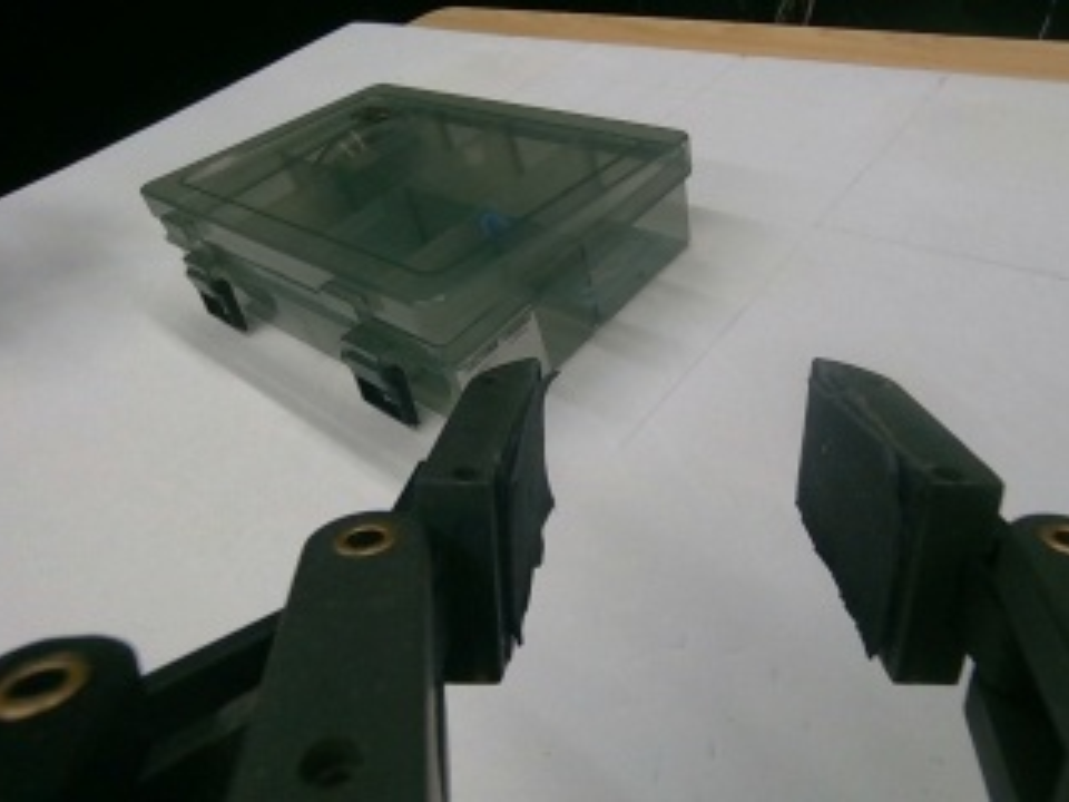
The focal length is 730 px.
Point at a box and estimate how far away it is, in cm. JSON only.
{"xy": [472, 279], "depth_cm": 21.3}
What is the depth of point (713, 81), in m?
0.412
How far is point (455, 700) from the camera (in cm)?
17.9
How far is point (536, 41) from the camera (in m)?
0.515
